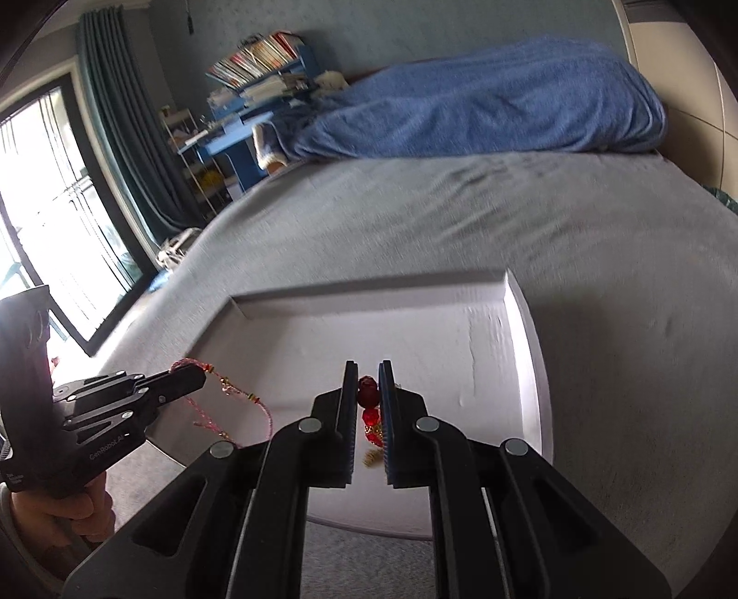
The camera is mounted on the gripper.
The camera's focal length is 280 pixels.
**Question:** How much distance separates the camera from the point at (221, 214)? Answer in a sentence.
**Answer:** Along the camera's viewing axis, the point at (221, 214) is 26.1 in out.

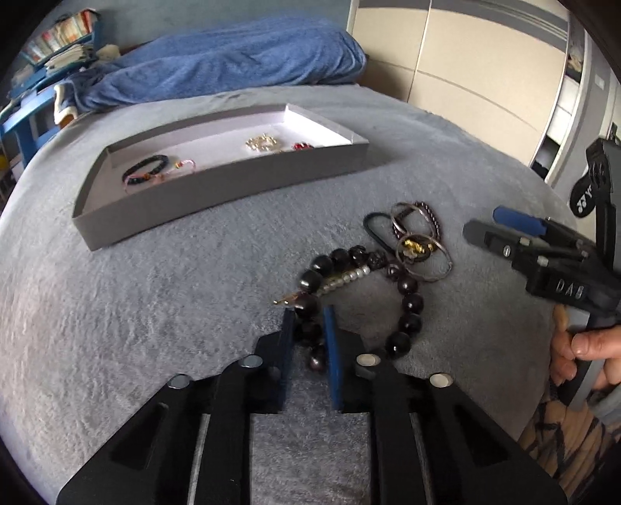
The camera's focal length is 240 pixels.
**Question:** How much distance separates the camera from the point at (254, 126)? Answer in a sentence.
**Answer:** Along the camera's viewing axis, the point at (254, 126) is 13.0 in out.

